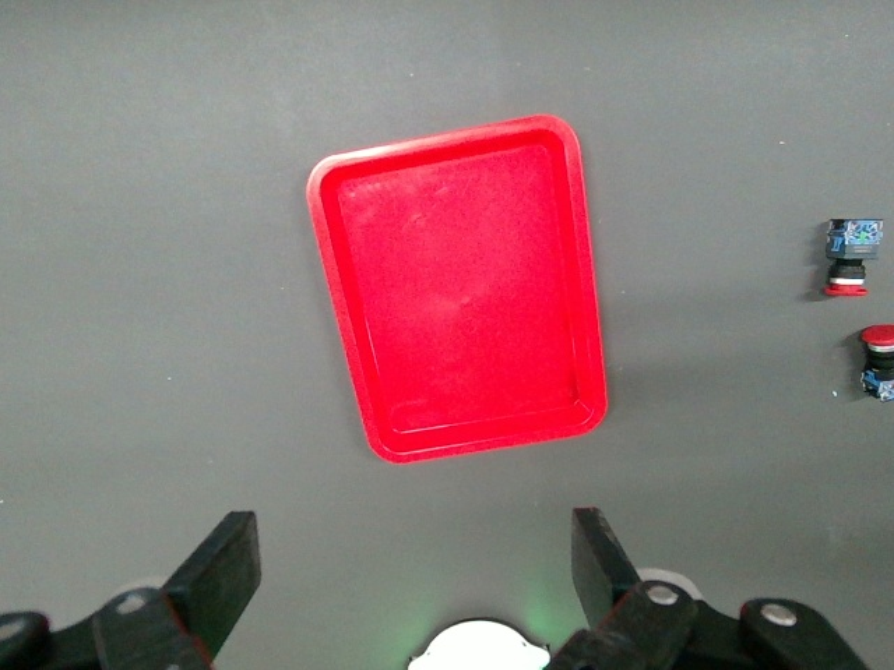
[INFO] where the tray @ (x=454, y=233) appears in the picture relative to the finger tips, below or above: above
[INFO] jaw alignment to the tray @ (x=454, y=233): right by 1.3 centimeters, up by 13.7 centimeters
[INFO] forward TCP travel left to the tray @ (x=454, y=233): 40.7 centimeters
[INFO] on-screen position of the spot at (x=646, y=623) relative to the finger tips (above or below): below
